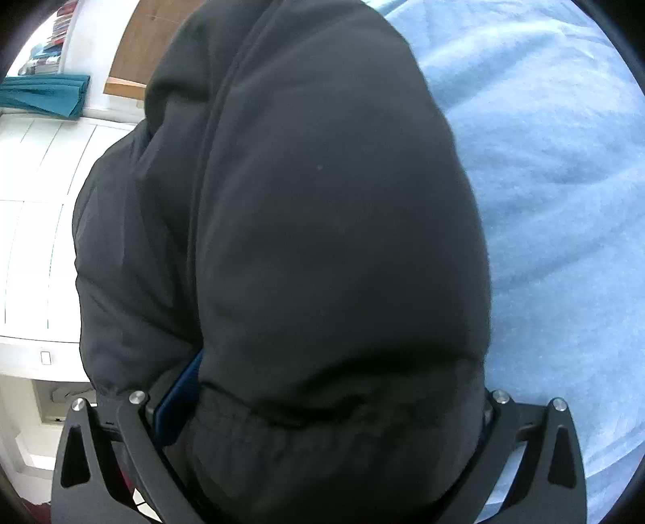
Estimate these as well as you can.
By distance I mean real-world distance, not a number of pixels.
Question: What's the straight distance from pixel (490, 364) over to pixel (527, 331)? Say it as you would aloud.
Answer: Two centimetres.

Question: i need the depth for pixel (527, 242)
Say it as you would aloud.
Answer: Seven centimetres.

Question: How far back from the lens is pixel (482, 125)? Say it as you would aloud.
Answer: Eight centimetres.

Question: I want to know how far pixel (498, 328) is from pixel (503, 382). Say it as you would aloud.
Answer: Two centimetres.

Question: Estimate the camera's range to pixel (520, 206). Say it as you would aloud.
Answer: Seven centimetres.

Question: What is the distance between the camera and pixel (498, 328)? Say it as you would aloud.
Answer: Seven centimetres.

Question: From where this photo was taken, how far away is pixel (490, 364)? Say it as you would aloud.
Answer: Seven centimetres.

